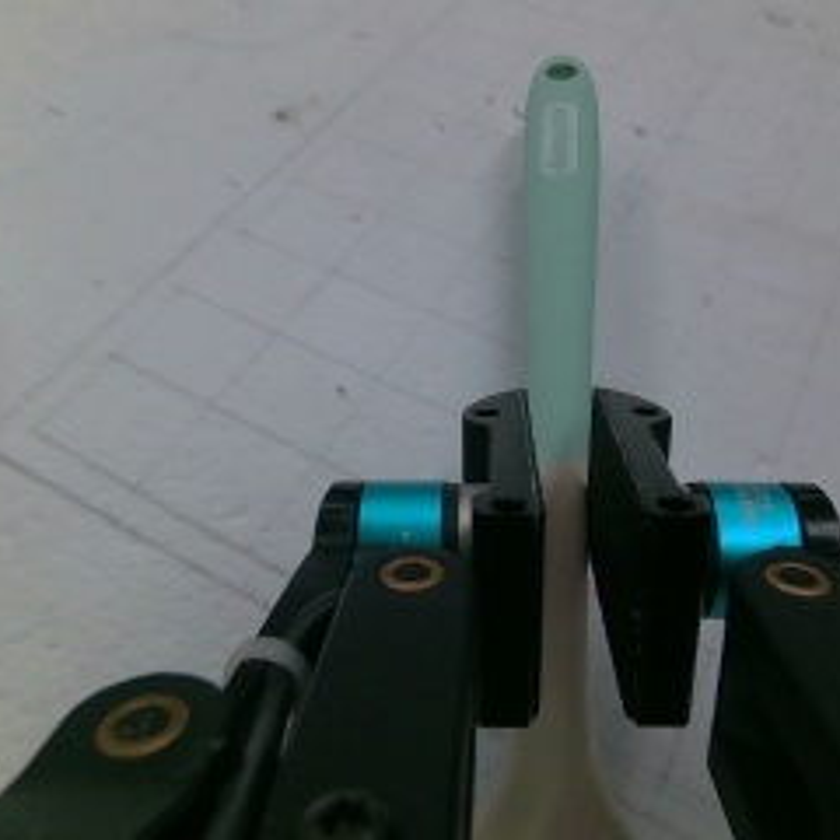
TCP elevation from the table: 1.6 centimetres.
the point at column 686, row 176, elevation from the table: 0.0 centimetres.
